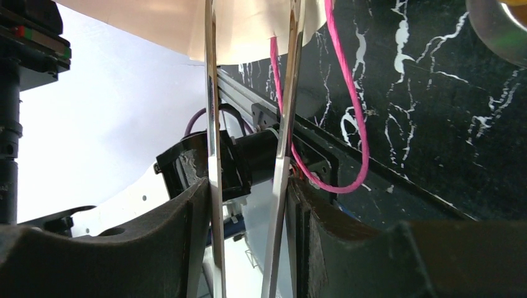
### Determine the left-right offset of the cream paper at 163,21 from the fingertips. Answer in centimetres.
left by 6.0 centimetres

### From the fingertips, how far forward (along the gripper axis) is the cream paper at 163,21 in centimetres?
11.0 centimetres

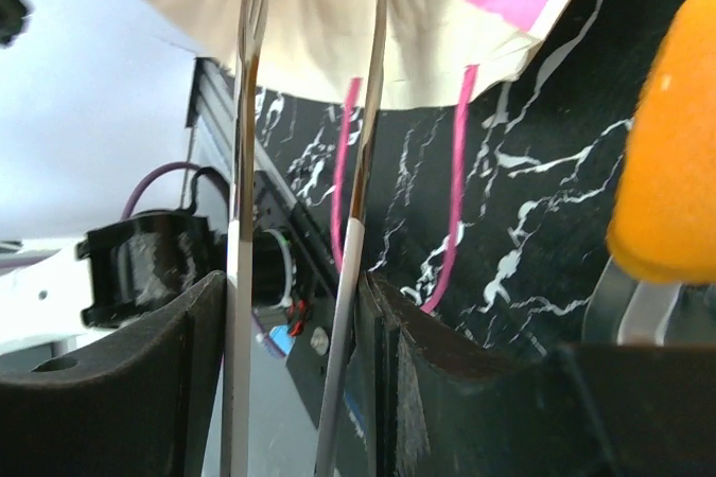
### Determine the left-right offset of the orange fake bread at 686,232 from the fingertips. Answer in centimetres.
right by 9.1 centimetres

